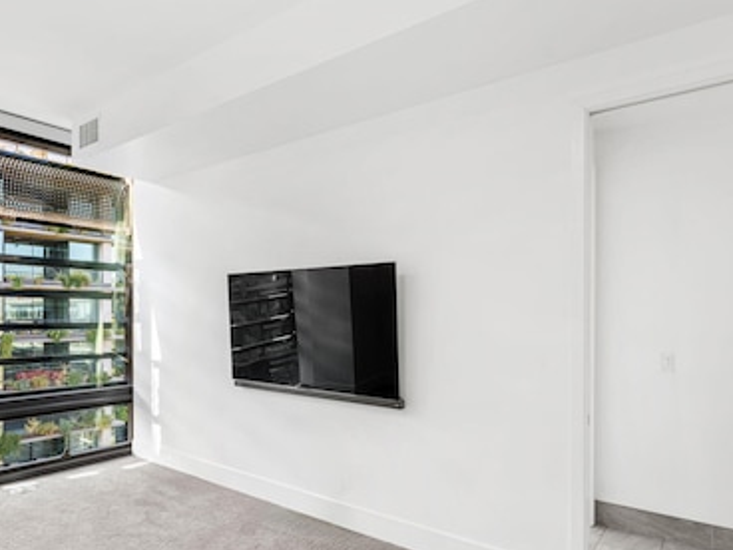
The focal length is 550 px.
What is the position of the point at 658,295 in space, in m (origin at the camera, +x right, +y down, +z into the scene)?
(1.73, 0.15, 3.74)

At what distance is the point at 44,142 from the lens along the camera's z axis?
4.27 metres

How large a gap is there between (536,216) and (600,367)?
5.04 feet

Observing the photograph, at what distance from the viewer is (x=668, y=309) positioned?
3.70 metres

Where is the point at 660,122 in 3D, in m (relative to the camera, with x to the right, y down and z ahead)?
(1.71, -0.90, 3.75)

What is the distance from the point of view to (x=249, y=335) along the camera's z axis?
3818mm

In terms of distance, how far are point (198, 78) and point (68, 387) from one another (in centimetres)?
291

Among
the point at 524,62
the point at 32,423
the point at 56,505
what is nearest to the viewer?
the point at 524,62

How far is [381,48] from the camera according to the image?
2.58 m

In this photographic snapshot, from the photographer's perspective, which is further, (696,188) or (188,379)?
(188,379)

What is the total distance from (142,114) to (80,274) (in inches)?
73.4

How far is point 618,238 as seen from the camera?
12.6ft

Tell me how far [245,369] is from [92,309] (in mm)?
1850

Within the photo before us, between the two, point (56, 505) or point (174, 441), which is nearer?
point (56, 505)

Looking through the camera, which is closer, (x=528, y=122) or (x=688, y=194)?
(x=528, y=122)

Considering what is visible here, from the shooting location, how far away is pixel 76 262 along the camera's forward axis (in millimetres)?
4558

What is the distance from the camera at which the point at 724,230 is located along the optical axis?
11.7 ft

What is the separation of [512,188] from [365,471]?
5.97 ft

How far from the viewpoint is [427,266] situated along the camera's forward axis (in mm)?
3186

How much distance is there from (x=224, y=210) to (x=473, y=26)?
232cm

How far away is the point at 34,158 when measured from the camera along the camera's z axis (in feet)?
14.0

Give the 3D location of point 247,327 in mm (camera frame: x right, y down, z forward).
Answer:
(-862, 381, 3827)

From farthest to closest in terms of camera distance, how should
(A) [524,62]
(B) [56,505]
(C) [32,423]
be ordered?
1. (C) [32,423]
2. (B) [56,505]
3. (A) [524,62]
